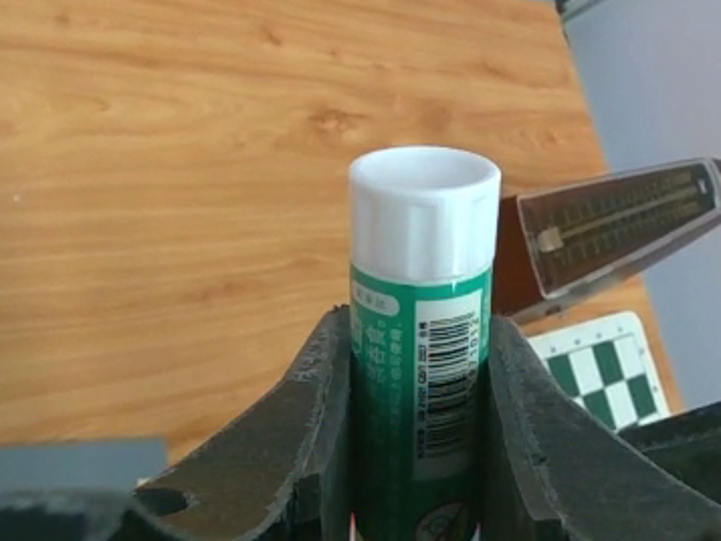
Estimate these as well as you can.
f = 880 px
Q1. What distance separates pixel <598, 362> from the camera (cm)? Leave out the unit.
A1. 74.8

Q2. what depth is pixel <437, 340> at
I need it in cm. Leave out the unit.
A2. 11.3

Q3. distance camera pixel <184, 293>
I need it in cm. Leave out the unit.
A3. 49.7

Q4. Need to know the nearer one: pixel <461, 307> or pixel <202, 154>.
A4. pixel <461, 307>

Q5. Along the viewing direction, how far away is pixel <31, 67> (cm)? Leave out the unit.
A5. 47.5

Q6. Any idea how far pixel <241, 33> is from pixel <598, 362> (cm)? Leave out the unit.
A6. 40.7

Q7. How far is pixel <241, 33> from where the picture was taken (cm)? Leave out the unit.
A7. 58.3

